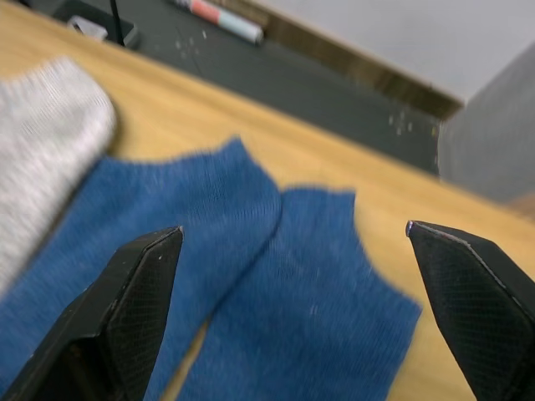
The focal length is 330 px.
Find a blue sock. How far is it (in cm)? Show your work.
Location: (311, 326)
Edge pixels: (237, 284), (404, 355)
Apparent span = √((404 - 237)² + (355 - 284)²) = 181 px
Physical span ≈ 8.3 cm
Depth = focal length · physical span / apparent span = 330 · 8.3 / 181 = 15.1 cm
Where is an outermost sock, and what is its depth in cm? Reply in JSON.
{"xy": [56, 113], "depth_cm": 17.6}
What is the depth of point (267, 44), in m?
1.008
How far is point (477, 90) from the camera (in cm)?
91.2
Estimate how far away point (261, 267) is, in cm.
15.8
